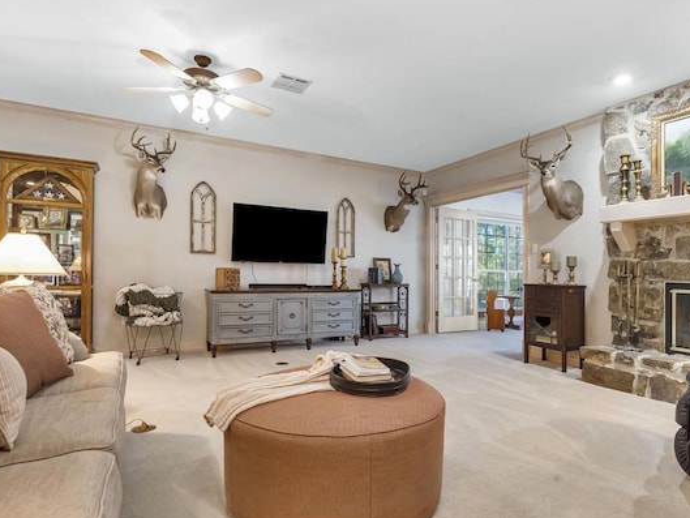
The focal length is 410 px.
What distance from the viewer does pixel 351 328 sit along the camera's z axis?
5.43 meters

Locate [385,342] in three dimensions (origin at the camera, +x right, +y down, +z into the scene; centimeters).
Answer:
(57, 116, 569)

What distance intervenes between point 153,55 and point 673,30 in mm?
3466

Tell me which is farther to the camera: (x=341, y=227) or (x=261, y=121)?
(x=341, y=227)

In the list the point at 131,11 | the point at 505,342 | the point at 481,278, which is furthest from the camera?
the point at 481,278

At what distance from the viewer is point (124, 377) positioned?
89.6 inches

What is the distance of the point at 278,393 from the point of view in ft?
5.59

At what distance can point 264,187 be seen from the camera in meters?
5.49

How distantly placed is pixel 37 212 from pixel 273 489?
4167 mm

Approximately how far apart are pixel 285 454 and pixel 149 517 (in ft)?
2.32

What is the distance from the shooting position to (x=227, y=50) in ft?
10.2

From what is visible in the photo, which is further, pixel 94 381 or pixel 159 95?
pixel 159 95

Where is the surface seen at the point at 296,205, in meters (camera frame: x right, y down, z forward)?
(-0.65, -0.73, 5.69)

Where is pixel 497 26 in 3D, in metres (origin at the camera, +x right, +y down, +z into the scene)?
(1.03, -1.56, 2.73)

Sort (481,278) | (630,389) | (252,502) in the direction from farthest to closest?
(481,278) → (630,389) → (252,502)

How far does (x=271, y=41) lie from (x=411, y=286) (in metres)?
4.40

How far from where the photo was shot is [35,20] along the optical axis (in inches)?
111

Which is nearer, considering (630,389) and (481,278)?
(630,389)

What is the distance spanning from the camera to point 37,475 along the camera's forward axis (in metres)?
1.08

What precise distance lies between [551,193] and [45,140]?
5338 millimetres

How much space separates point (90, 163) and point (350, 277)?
3.42 m

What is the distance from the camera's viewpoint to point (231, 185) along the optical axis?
17.3 feet

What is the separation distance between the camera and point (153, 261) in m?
4.86
